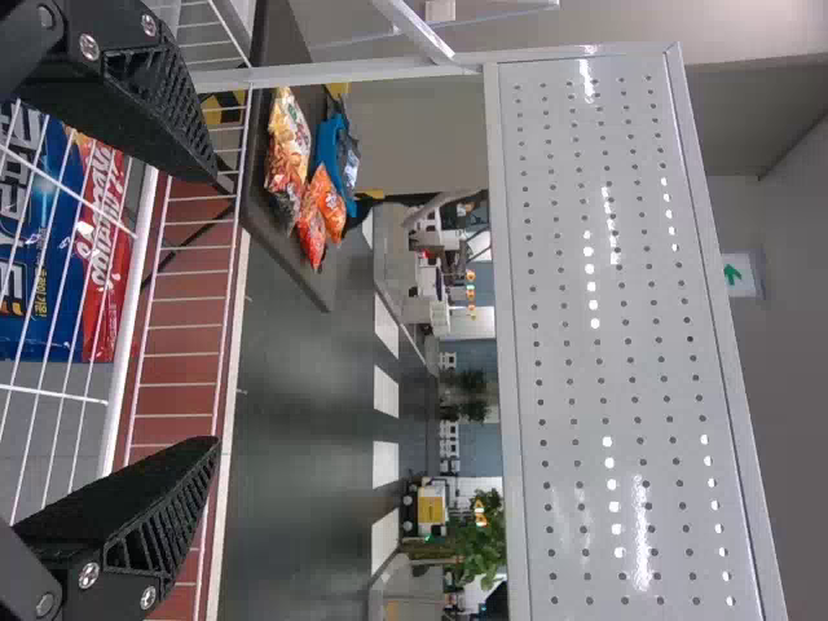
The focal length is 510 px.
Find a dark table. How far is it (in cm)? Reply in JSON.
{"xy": [278, 246], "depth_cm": 133.1}
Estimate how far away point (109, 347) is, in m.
0.469
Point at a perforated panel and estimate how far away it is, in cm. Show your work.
Position in the image: (608, 324)
Opposite edges: (498, 348), (732, 332)
Apparent size = √((732 − 498)² + (348 − 332)²) = 235 px
True size ≈ 19.1 cm
Depth = focal length × true size / apparent size = 510 × 19.1 / 235 = 41.5 cm
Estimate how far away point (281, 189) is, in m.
1.244
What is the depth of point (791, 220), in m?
2.140
